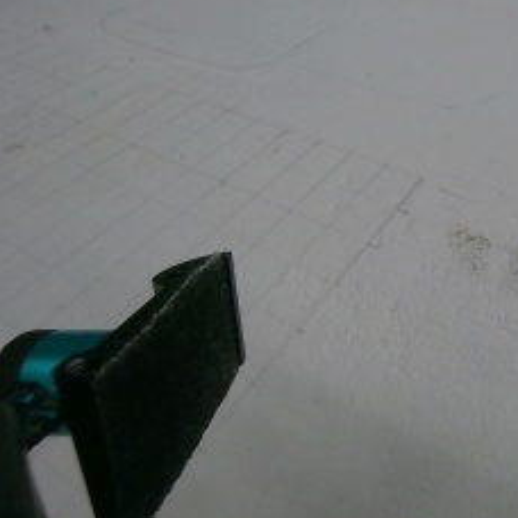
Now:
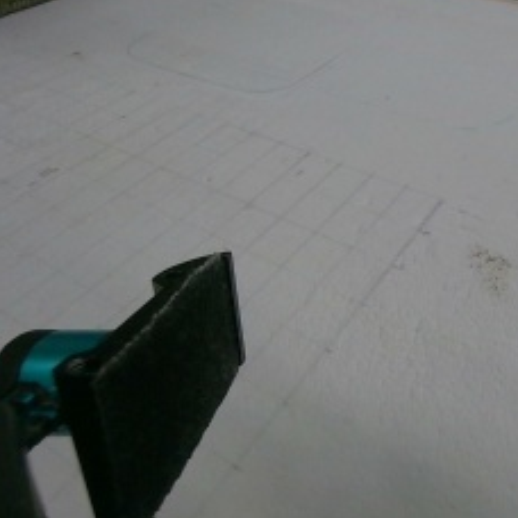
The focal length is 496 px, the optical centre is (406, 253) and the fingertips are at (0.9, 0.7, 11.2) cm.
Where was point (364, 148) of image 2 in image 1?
[344, 126]
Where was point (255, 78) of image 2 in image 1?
[233, 55]
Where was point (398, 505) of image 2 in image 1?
[368, 488]
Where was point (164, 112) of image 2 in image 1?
[137, 88]
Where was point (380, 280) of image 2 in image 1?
[356, 259]
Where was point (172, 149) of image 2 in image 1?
[144, 126]
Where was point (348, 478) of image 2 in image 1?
[317, 460]
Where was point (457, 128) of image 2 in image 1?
[440, 107]
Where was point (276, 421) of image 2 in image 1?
[243, 402]
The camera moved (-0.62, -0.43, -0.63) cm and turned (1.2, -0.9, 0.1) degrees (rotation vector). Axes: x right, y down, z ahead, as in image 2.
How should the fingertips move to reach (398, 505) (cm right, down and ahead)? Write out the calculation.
Same point in image 1: (368, 488)
Lens distortion: small
With the camera's turn undone = (368, 488) rotated by (-1.2, 0.9, -0.1) degrees = (376, 501)
Disparity in x = 376 − 398 = -22 px
Pixels from centre = 376 − 406 = -30 px
Depth = (focal length × move right − pixels from centre × move ahead) ÷ disparity = (496 × (-0.62) − (-30) × (-0.63)) ÷ (-22) = (-307.52 − 18.9) ÷ (-22) = -326.42 ÷ (-22) = 14.8 cm
Right of the camera = (x − centre x) × depth ÷ focal length = (398 − 406) × 14.8 ÷ 496 = -0.2 cm
Down from the camera = (y − centre y) × depth ÷ focal length = (505 − 253) × 14.8 ÷ 496 = 7.5 cm
From the fingertips = (right, down, depth) − fingertips = (-0.2, 7.5, 14.8) − (0.9, 0.7, 11.2) = (-1.1, 6.8, 3.6) cm
Between the fingers? no
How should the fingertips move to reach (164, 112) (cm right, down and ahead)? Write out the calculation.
Same point in image 1: (137, 88)
Lens distortion: small, but the point shifts too little to triangulate reliably
Depth by eye ≈ 28.9 cm
Right of the camera = (x − centre x) × depth ÷ focal length = (164 − 406) × 28.9 ÷ 496 = -14.1 cm
Down from the camera = (y − centre y) × depth ÷ focal length = (112 − 253) × 28.9 ÷ 496 = -8.2 cm
From the fingertips = (right, down, depth) − fingertips = (-14.1, -8.2, 28.9) − (0.9, 0.7, 11.2) = (-15.0, -8.9, 17.7) cm
Between the fingers? no
